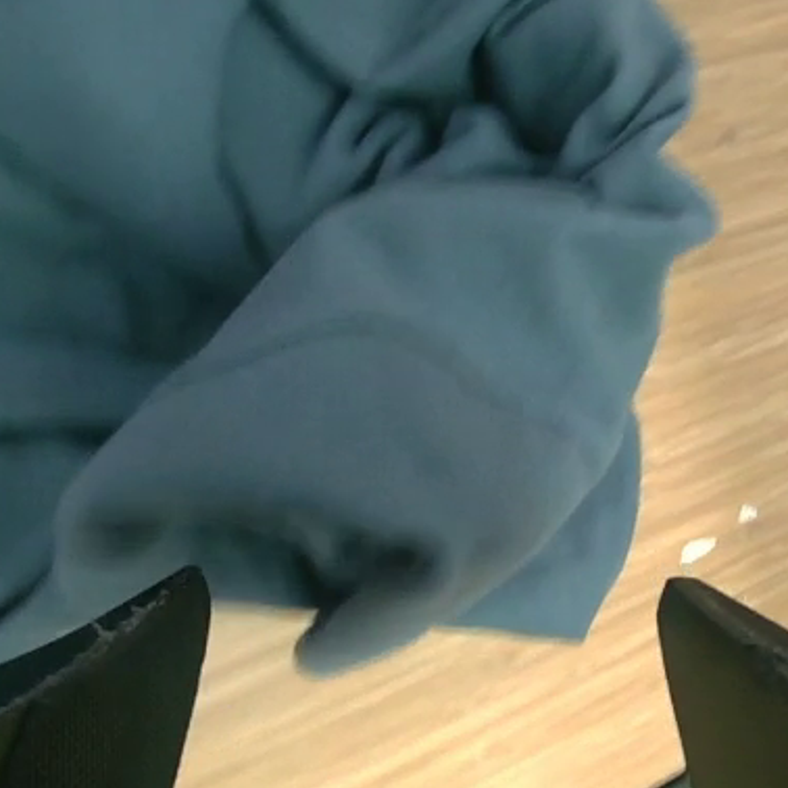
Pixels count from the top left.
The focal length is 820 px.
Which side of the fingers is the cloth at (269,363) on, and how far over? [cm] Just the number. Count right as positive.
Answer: -3.2
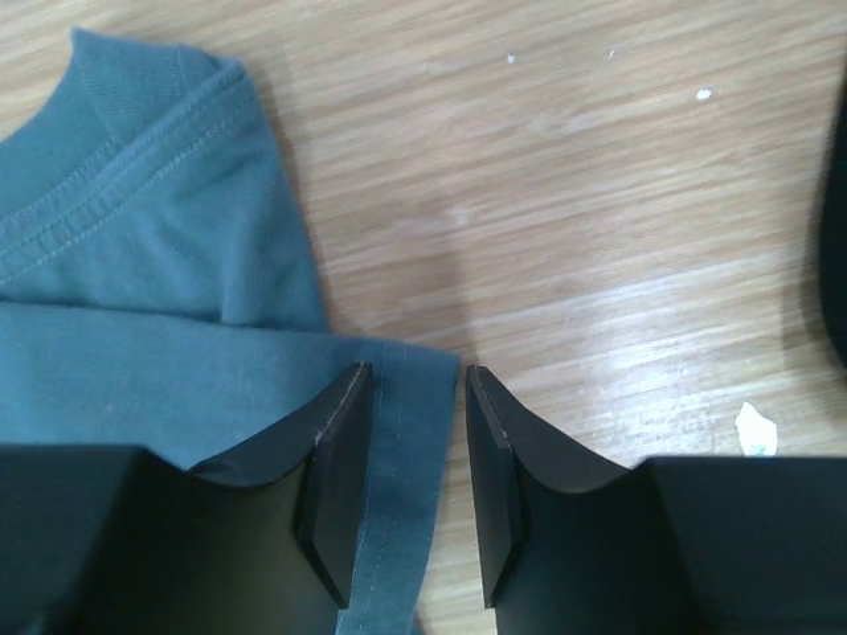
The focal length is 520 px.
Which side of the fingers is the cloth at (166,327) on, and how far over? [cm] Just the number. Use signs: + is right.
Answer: -7.2
